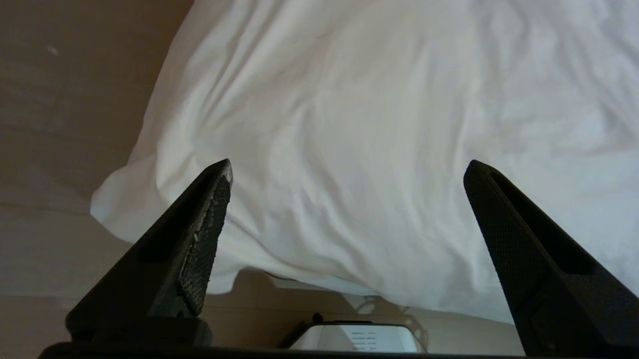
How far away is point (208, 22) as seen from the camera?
1.338 ft

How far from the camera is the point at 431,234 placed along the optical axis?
0.433 meters

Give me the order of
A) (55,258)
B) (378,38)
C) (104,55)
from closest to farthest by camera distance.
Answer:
(378,38), (55,258), (104,55)

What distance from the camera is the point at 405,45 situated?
0.484 m

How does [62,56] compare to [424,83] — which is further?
[62,56]

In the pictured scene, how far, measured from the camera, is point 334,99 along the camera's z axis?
39.5 centimetres

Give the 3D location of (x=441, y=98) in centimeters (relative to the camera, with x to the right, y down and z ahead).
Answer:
(17.9, -12.7, 48.1)

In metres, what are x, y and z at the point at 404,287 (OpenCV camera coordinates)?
(0.121, 0.148, 0.467)

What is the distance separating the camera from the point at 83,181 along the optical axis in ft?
2.700

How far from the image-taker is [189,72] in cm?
36.3

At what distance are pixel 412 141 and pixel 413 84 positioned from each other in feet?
0.298

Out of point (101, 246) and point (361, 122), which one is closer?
point (361, 122)

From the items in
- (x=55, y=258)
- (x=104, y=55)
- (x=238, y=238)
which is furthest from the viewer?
(x=104, y=55)

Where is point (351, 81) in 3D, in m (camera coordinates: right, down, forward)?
(0.040, -0.132, 0.416)

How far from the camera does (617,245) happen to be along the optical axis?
550mm

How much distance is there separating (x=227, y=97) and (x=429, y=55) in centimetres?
32.0

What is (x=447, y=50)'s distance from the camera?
51.7 centimetres

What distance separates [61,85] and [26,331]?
62.7cm

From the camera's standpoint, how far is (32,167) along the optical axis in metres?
0.793

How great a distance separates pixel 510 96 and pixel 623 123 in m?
0.284

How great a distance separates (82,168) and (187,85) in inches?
26.52

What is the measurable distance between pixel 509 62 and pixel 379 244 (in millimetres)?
446
